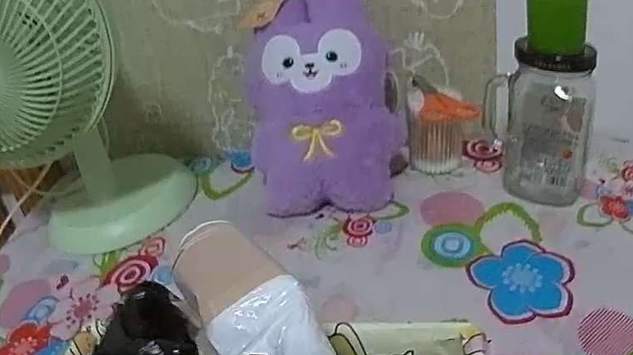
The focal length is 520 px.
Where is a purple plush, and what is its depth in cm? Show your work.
Pixel: (326, 132)
Edge pixels: (252, 106), (383, 93)
Size in pixels = √((383 − 252)² + (106 − 93)²) = 132 px
Actual size ≈ 11.9 cm
Distance from the camera = focal length × actual size ÷ size in pixels = 520 × 11.9 ÷ 132 = 46.9 cm
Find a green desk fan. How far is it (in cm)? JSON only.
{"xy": [1, 42], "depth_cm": 30.5}
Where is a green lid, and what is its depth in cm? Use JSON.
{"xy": [558, 16], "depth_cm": 34.0}
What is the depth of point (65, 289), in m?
0.43
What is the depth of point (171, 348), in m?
0.14
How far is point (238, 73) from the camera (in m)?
0.54
